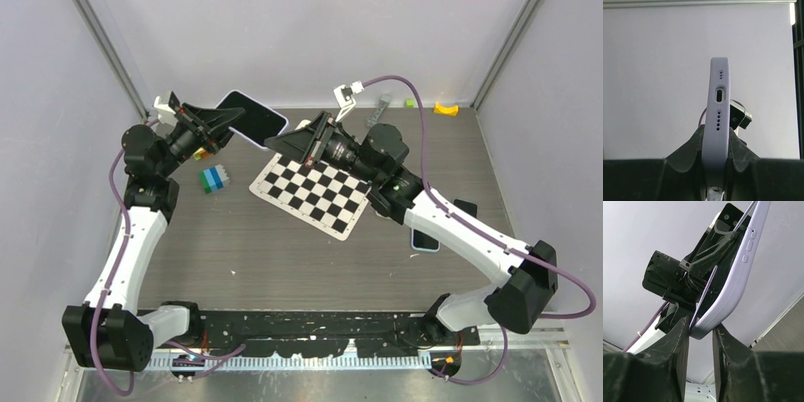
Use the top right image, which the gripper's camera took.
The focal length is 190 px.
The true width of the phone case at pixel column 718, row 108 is 1.2 centimetres.
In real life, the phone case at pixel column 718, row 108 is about 7.9 centimetres long.
